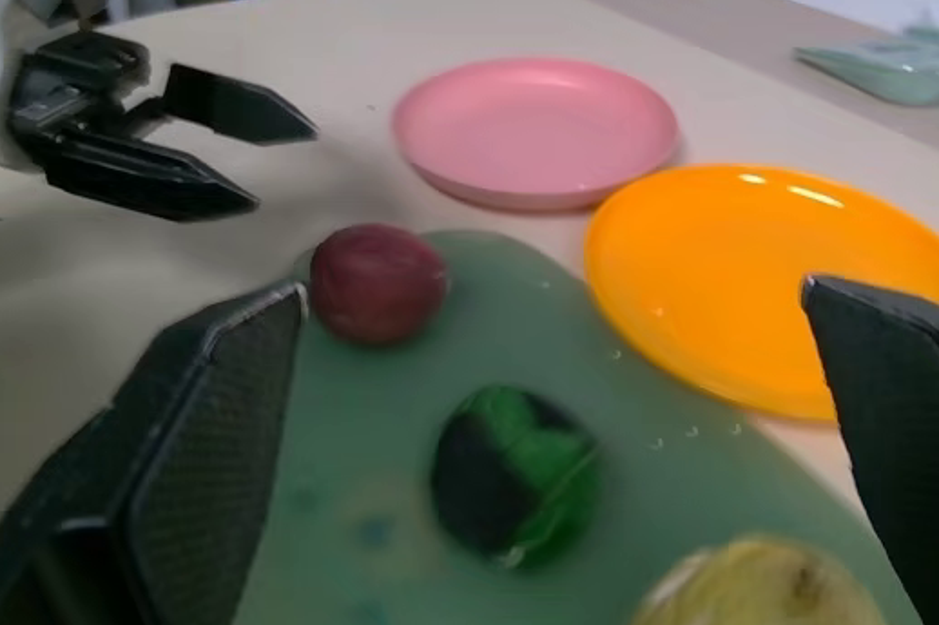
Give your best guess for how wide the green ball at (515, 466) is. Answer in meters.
0.056 meters

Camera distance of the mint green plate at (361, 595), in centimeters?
24.7 centimeters

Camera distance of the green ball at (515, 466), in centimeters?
22.7 centimeters

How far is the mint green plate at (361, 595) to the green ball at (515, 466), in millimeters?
76 millimeters

